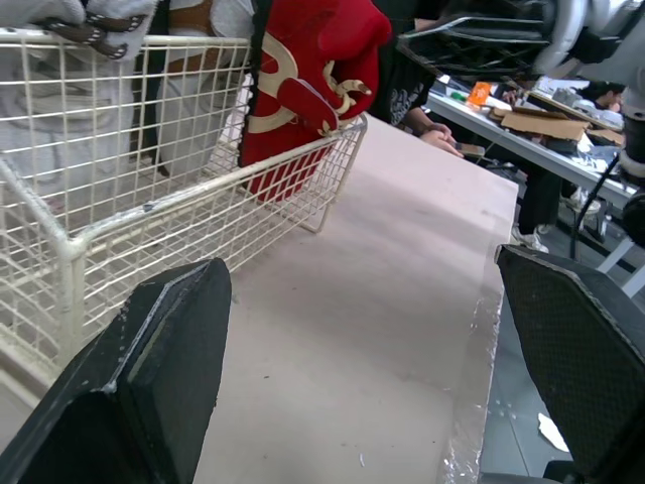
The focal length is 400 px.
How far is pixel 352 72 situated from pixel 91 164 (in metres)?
0.151

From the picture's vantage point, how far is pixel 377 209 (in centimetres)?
43.3

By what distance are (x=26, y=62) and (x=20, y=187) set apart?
5.3cm

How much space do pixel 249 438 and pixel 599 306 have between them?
6.31 inches

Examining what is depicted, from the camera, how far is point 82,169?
20.4cm

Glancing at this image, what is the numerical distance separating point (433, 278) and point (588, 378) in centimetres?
28.7

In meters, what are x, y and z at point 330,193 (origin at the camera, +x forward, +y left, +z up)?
(0.408, -0.006, 0.050)

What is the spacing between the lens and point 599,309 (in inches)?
2.54

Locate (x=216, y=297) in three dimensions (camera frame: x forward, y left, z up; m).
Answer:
(0.087, 0.024, -0.012)

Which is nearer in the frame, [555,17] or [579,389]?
[579,389]

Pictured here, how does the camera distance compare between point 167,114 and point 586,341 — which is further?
point 167,114

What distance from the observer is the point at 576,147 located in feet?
3.914

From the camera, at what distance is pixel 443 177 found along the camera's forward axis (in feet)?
1.974

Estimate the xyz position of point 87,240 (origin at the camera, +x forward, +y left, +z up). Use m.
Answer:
(0.124, 0.074, 0.000)

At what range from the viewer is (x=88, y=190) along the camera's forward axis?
0.215 m

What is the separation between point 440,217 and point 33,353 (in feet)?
1.334

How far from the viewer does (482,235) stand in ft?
1.524

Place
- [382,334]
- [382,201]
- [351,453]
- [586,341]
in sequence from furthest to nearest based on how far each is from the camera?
[382,201], [382,334], [351,453], [586,341]

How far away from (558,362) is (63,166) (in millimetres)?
218

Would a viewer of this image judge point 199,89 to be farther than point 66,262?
Yes

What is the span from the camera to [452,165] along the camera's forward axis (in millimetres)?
669

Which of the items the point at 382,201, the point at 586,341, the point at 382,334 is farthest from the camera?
the point at 382,201

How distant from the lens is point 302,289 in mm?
280
